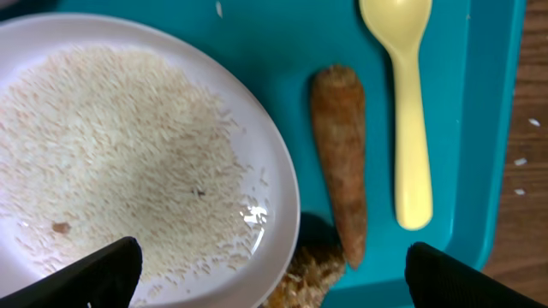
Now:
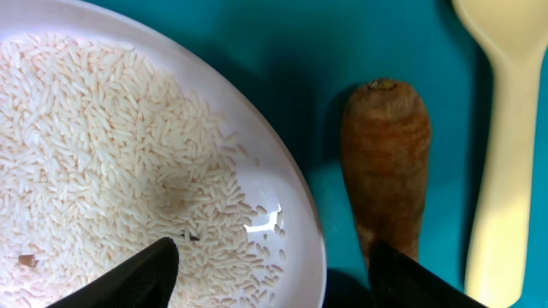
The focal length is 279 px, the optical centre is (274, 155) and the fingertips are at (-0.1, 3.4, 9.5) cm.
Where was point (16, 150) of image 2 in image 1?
[61, 133]
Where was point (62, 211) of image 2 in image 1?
[96, 180]
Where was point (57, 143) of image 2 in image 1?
[95, 125]
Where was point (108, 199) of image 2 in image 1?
[135, 166]
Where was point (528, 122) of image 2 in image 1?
[417, 92]
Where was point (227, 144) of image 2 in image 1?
[223, 119]
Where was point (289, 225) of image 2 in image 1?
[270, 175]
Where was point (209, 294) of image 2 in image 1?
[211, 242]
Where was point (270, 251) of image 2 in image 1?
[257, 201]
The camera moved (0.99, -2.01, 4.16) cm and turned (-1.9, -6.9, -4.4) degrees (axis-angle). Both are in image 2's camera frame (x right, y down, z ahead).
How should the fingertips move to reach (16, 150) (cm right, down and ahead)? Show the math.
In image 1: (61, 133)
Lens distortion: small
With the camera's turn undone = (61, 133) rotated by (1.9, 6.9, 4.4) degrees = (112, 112)
Disparity in x = 112 - 16 = 96 px
Pixels from centre = 112 - 274 = -162 px
Depth = (focal length * move right - pixels from centre * move ahead) / disparity = (279 * 0.99 - (-162) * 4.16) / 96 = (276.21 - (-673.92)) / 96 = 950.13 / 96 = 9.9 cm
Right of the camera = (x - centre x) * depth / focal length = (16 - 274) * 9.9 / 279 = -9.2 cm
Down from the camera = (y - centre y) * depth / focal length = (150 - 155) * 9.9 / 279 = -0.2 cm
Offset = (right, down, depth) - fingertips = (-9.2, -0.2, 9.9) - (-0.1, 3.4, 9.5) = (-9.1, -3.6, 0.4) cm
Between the fingers? no
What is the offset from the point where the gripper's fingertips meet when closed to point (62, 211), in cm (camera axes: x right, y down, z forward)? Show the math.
In image 1: (96, 180)
Lens distortion: small
With the camera's turn undone = (96, 180) rotated by (1.9, 6.9, 4.4) degrees = (139, 158)
Disparity in x = 139 - 62 = 77 px
Pixels from centre = 139 - 274 = -135 px
Depth = (focal length * move right - pixels from centre * move ahead) / disparity = (279 * 0.99 - (-135) * 4.16) / 77 = (276.21 - (-561.6)) / 77 = 837.81 / 77 = 10.9 cm
Right of the camera = (x - centre x) * depth / focal length = (62 - 274) * 10.9 / 279 = -8.3 cm
Down from the camera = (y - centre y) * depth / focal length = (211 - 155) * 10.9 / 279 = 2.2 cm
Offset = (right, down, depth) - fingertips = (-8.3, 2.2, 10.9) - (-0.1, 3.4, 9.5) = (-8.2, -1.2, 1.4) cm
Between the fingers? no
